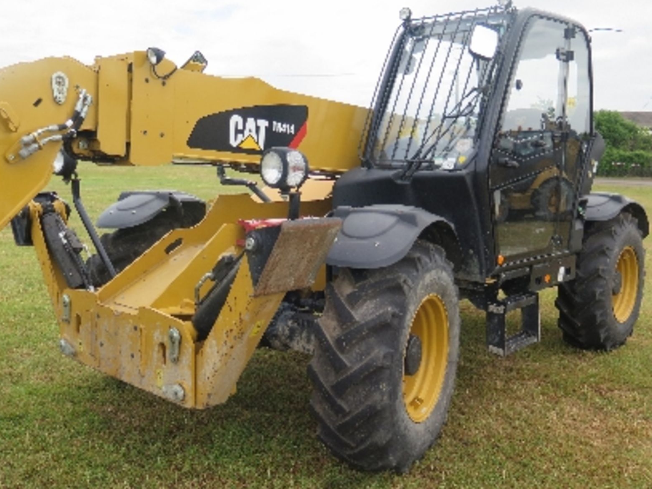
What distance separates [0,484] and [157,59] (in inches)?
87.0

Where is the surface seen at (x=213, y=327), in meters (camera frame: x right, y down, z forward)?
(-0.53, 0.39, 3.39)

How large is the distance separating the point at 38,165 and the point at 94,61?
1.95ft

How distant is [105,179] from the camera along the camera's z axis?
29001mm

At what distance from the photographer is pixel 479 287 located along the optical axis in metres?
5.05

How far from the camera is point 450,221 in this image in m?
4.53

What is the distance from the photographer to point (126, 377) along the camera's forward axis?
3.61 meters

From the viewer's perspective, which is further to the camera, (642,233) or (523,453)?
(642,233)

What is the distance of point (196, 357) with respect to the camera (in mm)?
3418

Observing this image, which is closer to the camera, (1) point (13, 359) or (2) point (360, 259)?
(2) point (360, 259)

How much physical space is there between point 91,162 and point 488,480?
102 inches

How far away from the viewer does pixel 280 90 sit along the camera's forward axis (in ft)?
13.9

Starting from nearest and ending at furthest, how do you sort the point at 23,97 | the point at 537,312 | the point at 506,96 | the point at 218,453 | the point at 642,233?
the point at 23,97 → the point at 218,453 → the point at 506,96 → the point at 537,312 → the point at 642,233

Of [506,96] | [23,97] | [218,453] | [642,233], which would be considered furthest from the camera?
[642,233]

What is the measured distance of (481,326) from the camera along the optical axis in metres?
6.93

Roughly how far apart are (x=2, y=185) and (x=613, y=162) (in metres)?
42.8

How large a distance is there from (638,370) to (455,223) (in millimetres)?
2286

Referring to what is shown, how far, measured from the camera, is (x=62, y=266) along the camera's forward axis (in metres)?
3.93

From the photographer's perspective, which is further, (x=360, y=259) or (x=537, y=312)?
(x=537, y=312)

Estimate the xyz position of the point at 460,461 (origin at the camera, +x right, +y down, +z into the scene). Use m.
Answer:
(0.72, 1.16, 3.92)

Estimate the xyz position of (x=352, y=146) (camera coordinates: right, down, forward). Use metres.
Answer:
(0.18, -0.66, 4.92)

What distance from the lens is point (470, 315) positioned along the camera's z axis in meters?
7.36

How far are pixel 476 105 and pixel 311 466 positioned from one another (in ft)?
8.00
